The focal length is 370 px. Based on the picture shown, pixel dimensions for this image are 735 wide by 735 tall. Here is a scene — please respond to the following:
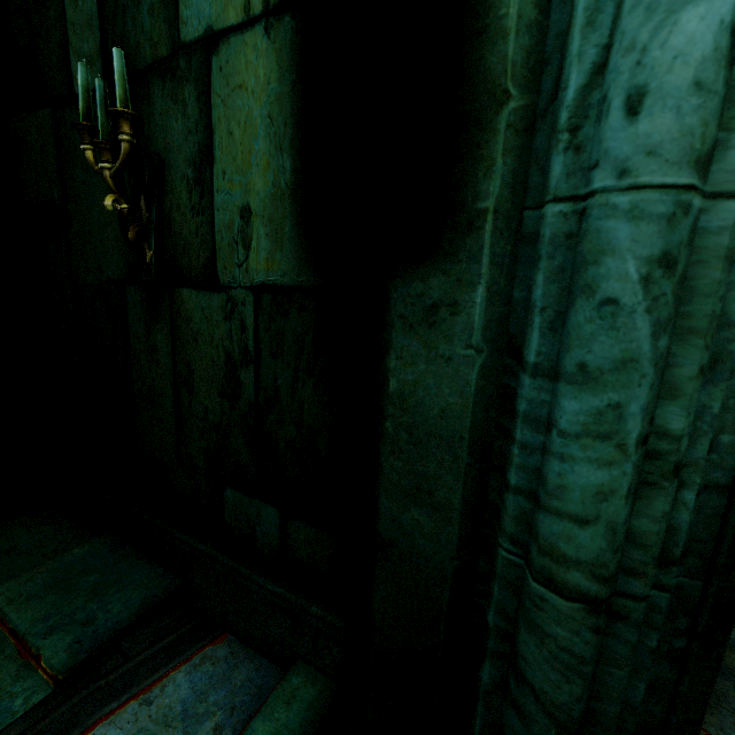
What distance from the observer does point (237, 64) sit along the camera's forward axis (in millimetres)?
1535

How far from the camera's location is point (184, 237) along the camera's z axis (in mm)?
1865

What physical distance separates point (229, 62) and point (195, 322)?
1.16 meters

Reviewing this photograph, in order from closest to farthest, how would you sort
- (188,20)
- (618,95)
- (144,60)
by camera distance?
(618,95)
(188,20)
(144,60)

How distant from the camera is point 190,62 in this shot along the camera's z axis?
1658 millimetres

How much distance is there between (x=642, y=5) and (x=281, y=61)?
142cm

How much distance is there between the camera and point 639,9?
1.44 ft

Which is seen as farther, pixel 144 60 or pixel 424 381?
pixel 144 60

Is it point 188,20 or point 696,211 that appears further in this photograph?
point 188,20

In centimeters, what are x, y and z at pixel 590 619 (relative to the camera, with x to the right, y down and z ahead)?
(35, 40, 58)

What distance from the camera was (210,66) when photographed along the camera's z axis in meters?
1.60

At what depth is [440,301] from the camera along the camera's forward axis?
700mm

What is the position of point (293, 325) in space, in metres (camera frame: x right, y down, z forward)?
(-0.33, -0.18, 1.62)

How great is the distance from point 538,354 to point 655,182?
10.5 inches

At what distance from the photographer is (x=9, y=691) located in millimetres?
1473

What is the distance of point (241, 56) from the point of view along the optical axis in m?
1.52

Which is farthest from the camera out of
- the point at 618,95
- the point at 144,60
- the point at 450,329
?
the point at 144,60

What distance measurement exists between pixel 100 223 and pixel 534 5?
249 centimetres

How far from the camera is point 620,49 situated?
46 centimetres

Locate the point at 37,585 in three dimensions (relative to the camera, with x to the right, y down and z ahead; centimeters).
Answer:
(-173, 114, 192)

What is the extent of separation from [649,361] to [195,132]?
2011 mm

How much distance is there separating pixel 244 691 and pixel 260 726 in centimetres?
19

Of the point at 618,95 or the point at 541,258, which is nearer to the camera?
the point at 618,95
